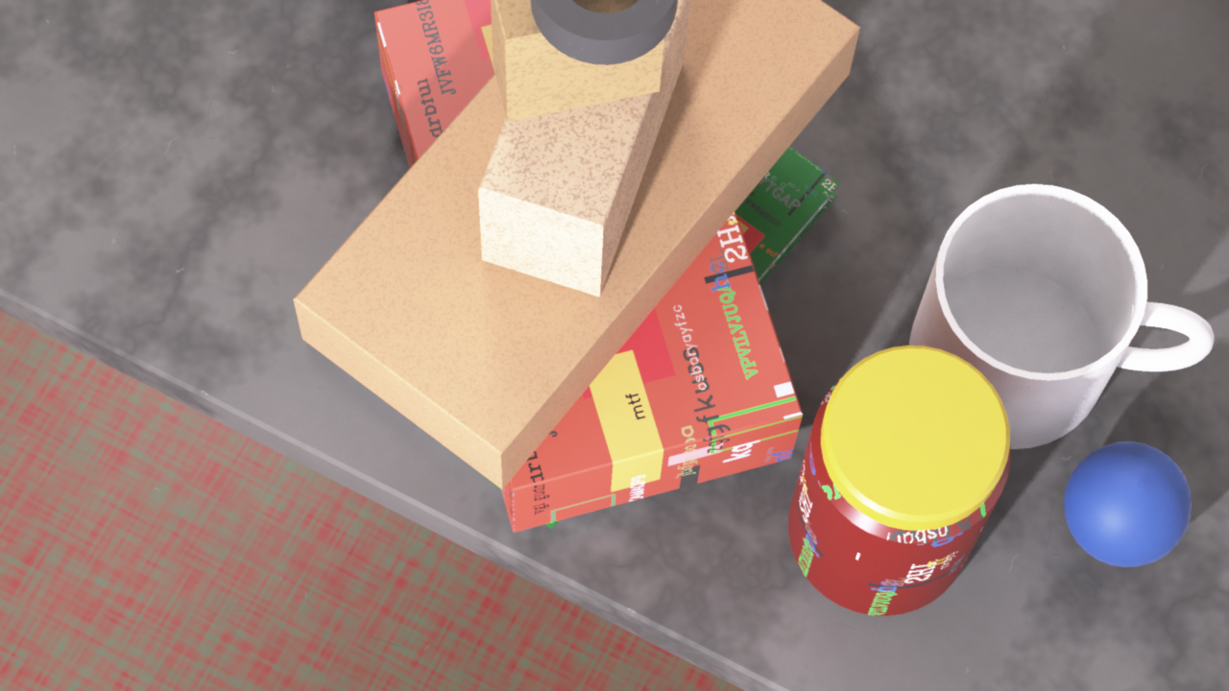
[request] What distance separates the box at (573, 180) from the camera? Give it in cm. Roughly is fine. Leave out the unit.
[reply] 102
[request] Distance of the ball at (1127, 504) from the lens? Give it in cm. Roughly is fine. Leave out the unit.
[reply] 112
[request] Compute the norm of the vector from the ball at (1127, 504) to the box at (573, 180). Give it in cm. Roughly is fine. Leave out the unit.
[reply] 28
[request] how far between the jar at (898, 480) and pixel (71, 593)
Give it in cm. Roughly is fine. Leave out the unit.
[reply] 115
